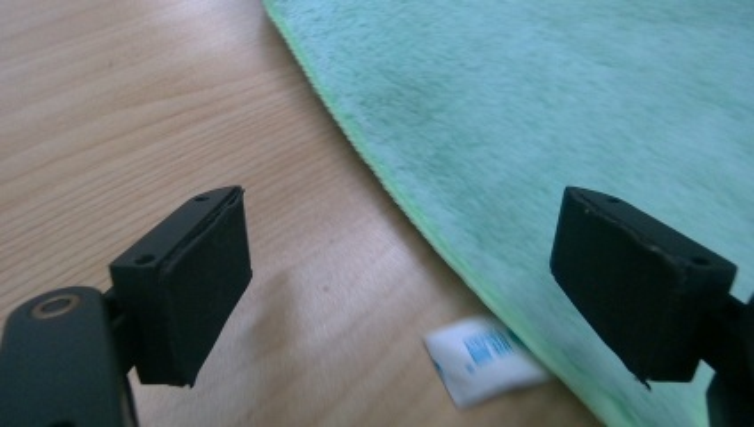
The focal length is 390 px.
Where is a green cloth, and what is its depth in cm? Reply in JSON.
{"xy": [498, 100], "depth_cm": 15.4}
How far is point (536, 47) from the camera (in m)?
0.169
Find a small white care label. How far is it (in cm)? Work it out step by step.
Position in the image: (486, 365)
Edge pixels: (439, 372), (521, 344)
Size in the image = √((521 − 439)² + (372 − 344)²) = 87 px
True size ≈ 2.6 cm
Distance from the camera = focal length × true size ÷ size in the image = 390 × 2.6 ÷ 87 = 11.7 cm
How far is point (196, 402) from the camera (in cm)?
10.5
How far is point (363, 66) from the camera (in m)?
0.158
